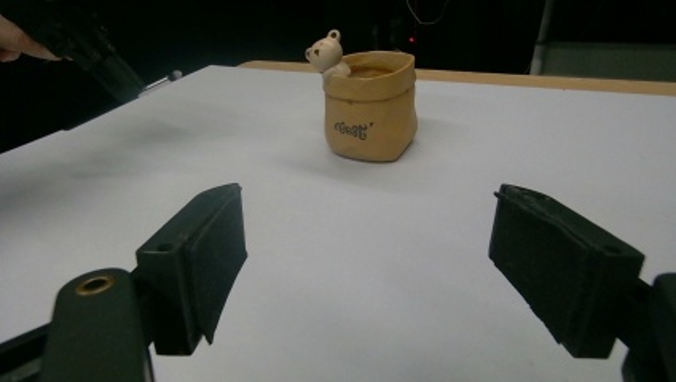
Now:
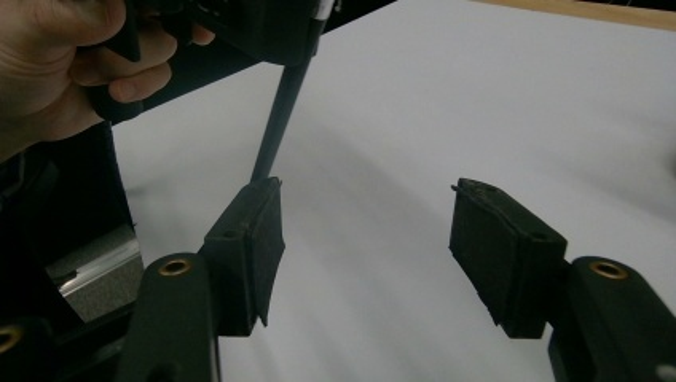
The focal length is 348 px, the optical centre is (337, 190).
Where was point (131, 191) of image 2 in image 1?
out of view
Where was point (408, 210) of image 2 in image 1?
[162, 207]
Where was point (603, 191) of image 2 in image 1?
[290, 167]
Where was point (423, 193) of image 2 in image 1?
[175, 194]
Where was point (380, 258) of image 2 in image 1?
[132, 240]
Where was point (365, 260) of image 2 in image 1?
[120, 244]
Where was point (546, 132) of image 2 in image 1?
[269, 142]
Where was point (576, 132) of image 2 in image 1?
[287, 138]
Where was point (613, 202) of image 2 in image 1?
[293, 171]
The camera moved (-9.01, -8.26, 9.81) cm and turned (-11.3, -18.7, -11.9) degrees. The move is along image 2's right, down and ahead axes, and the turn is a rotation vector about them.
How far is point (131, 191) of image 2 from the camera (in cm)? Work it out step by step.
In image 1: out of view, so can't triangulate
Depth: about 30.8 cm
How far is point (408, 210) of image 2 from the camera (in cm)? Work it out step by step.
In image 1: (162, 207)
Lens distortion: small
Corrected for the turn = (162, 207) rotated by (11.3, 18.7, 11.9) degrees = (293, 117)
Shift in x = 293 - 408 = -115 px
Pixels from centre = 293 - 337 = -44 px
Depth = (focal length * move right - pixels from centre * move ahead) / shift = (348 * (-9.01) - (-44) * 9.81) / (-115) = (-3135.48 - (-431.64)) / (-115) = -2703.84 / (-115) = 23.5 cm
